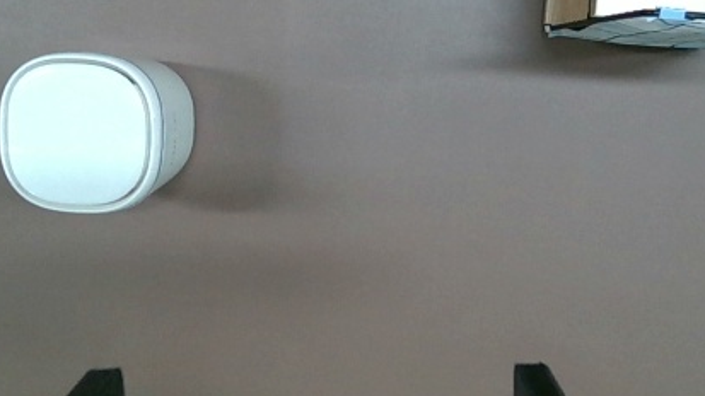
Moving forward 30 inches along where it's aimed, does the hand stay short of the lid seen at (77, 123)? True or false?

false

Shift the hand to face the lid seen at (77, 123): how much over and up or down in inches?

8.8 left, 0.6 up

